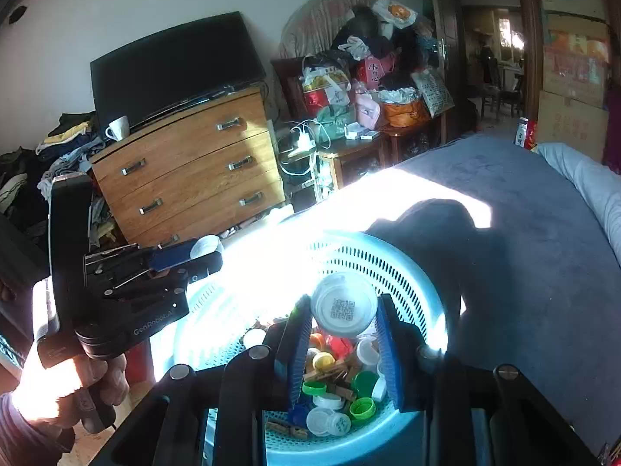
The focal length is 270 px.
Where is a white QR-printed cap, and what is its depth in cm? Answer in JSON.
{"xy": [344, 300], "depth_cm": 11.6}
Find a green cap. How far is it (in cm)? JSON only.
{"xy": [313, 388], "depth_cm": 28.1}
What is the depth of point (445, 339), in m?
0.257
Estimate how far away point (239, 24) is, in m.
1.035
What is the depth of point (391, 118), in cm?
150.9
